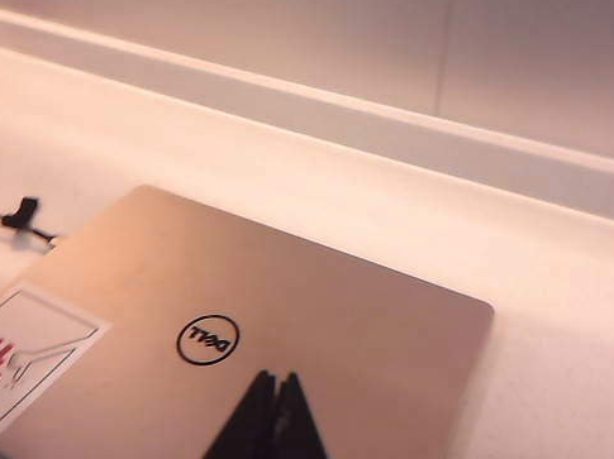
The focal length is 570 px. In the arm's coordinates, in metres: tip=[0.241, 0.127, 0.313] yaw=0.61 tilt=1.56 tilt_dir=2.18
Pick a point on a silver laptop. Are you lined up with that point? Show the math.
Silver laptop: at (108, 368)
Going straight down, the gripper lands: below the image
Gap right in the image ~ -0.131 m
Gap up in the image ~ 0.174 m
Image right, in the arm's axes = (cos(yaw), sin(yaw)) = (cos(0.61), sin(0.61)) = (0.820, 0.573)
Image up, in the arm's axes = (-sin(yaw), cos(yaw)) = (-0.573, 0.820)
Move = gap right * image right + gap up * image up = -0.131 * (0.820, 0.573) + 0.174 * (-0.573, 0.820) = (-0.207, 0.068) m
Target = tip + move = (0.241, 0.127) + (-0.207, 0.068) = (0.034, 0.195) m
Distance to move = sqrt((-0.207)**2 + 0.068**2) = 0.218 m
Lined up (within 0.02 m)? 0.218 >= 0.02, so no
